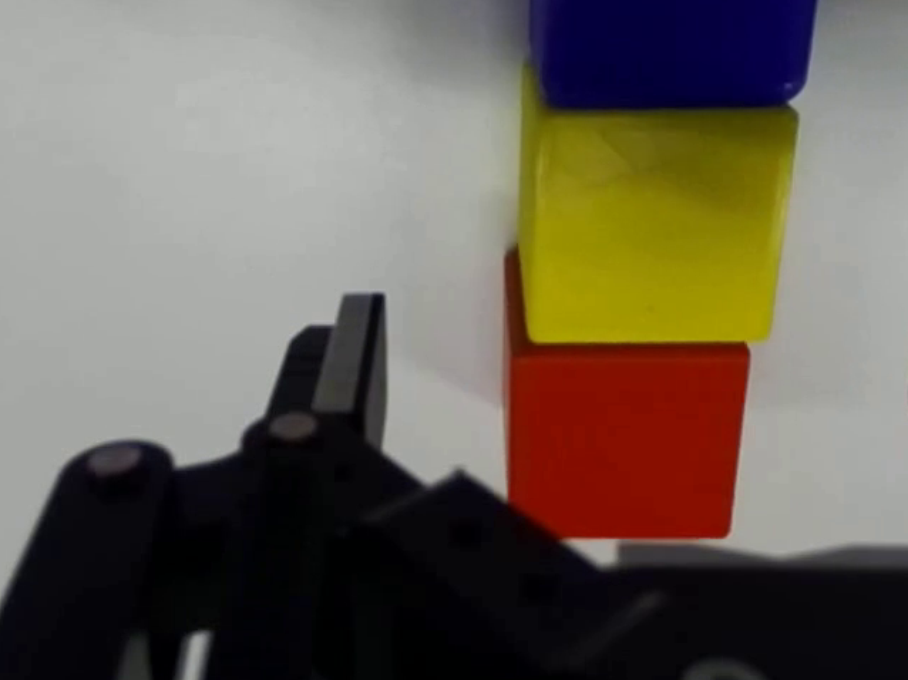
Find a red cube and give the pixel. column 635, row 443
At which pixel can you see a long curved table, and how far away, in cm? not visible
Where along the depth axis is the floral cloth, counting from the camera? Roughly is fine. not found
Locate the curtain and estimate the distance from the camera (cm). not in view
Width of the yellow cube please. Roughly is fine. 5 cm
